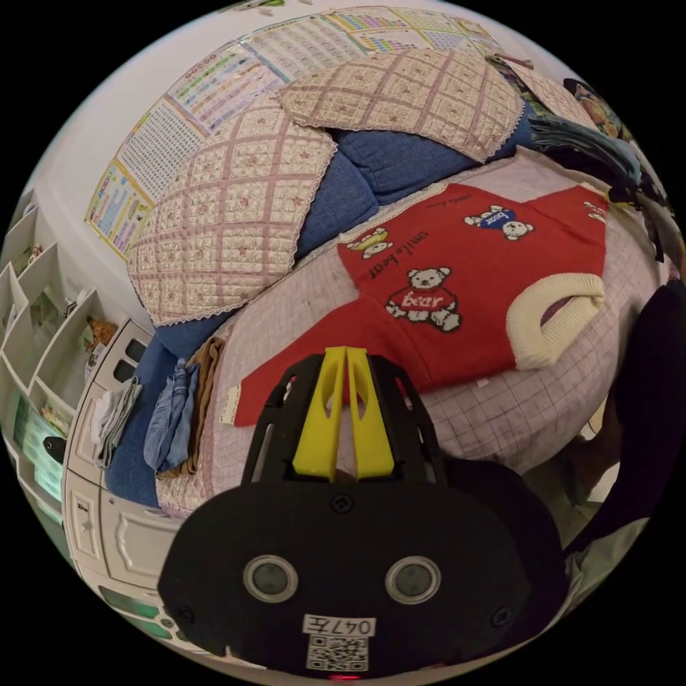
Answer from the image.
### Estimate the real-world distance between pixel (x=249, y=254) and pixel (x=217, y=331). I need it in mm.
377 mm

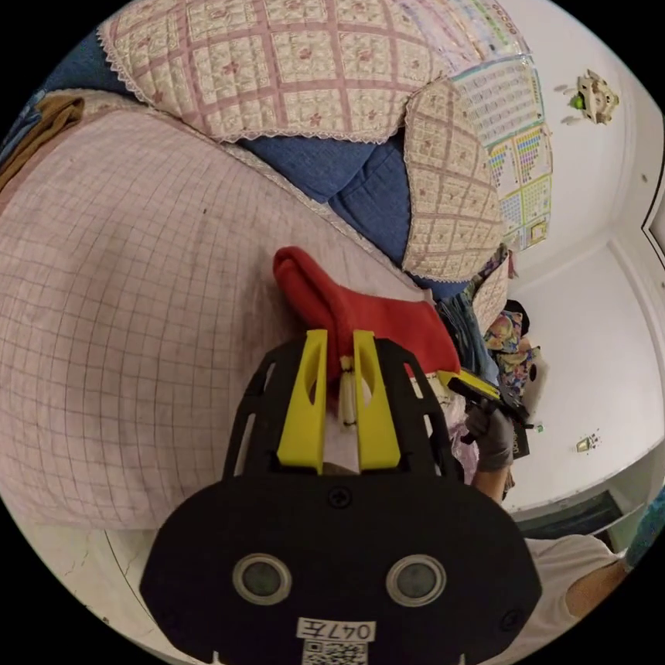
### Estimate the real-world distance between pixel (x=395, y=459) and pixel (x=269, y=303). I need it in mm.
299 mm

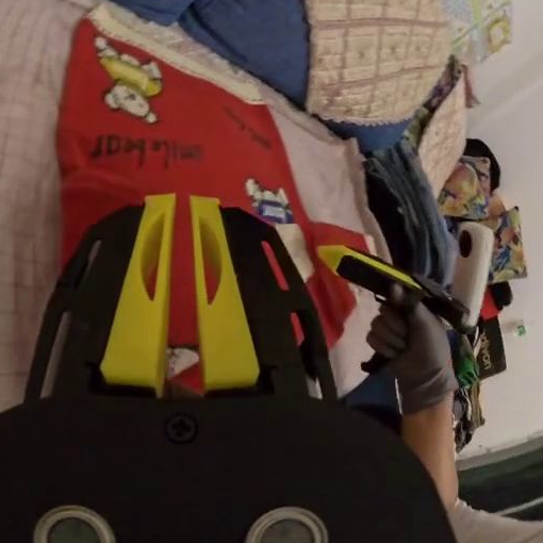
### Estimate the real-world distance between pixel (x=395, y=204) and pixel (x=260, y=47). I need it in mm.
598 mm

